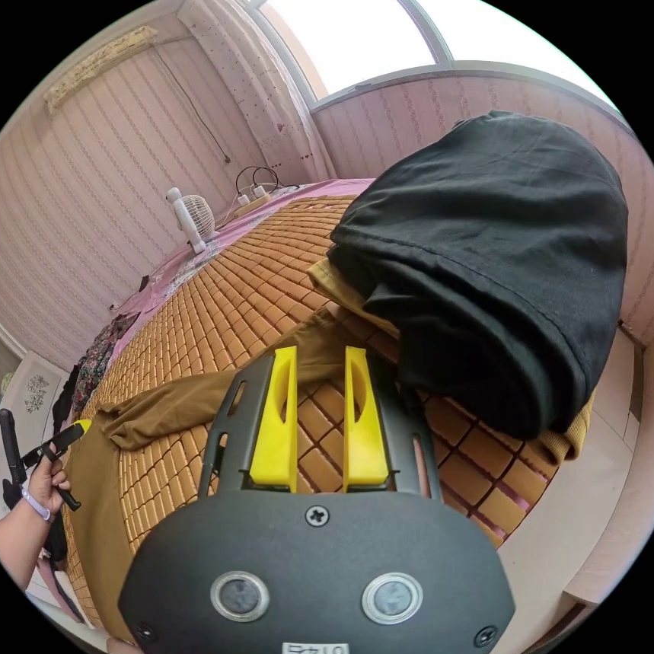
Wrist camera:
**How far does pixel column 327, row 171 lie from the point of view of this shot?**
It's roughly 124.8cm from the lens.

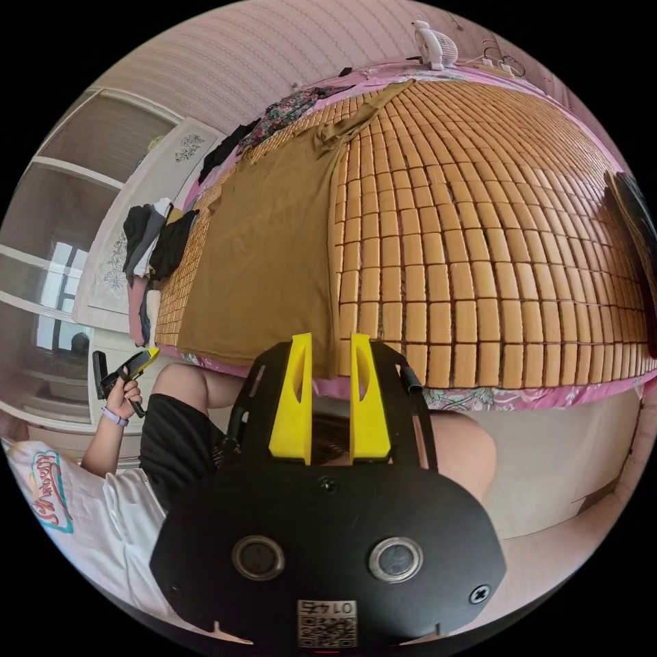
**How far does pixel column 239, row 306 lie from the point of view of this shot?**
It's roughly 31.6cm from the lens.

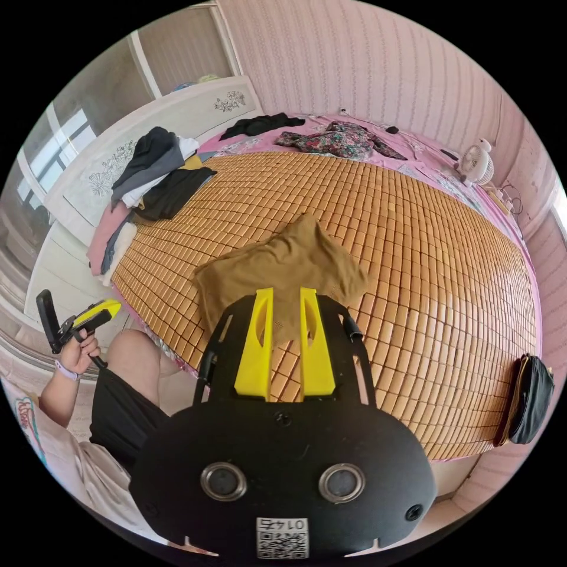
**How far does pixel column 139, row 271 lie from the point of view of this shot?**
It's roughly 42.9cm from the lens.

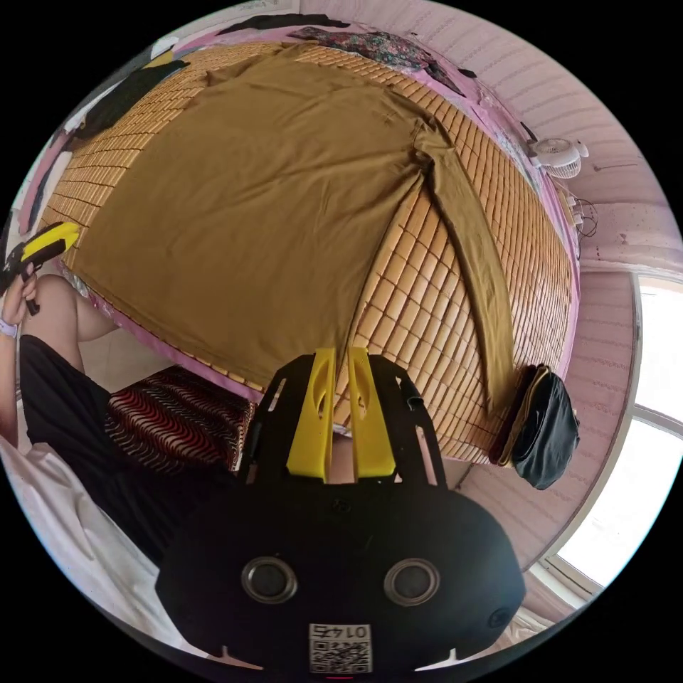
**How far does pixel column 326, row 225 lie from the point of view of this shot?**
It's roughly 22.2cm from the lens.

